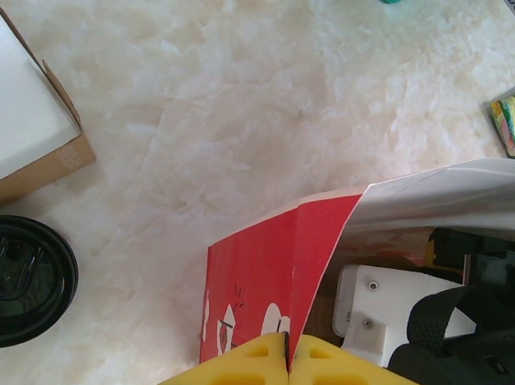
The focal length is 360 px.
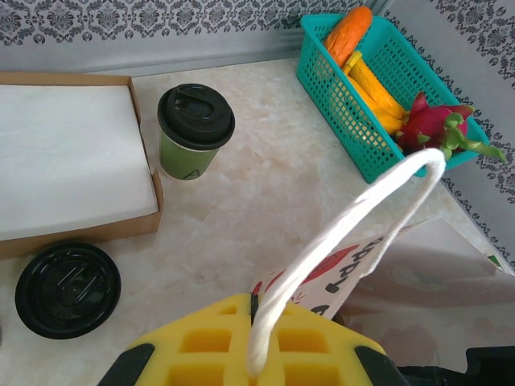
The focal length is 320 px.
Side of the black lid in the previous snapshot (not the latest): left.
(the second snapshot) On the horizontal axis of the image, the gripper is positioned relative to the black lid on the right.
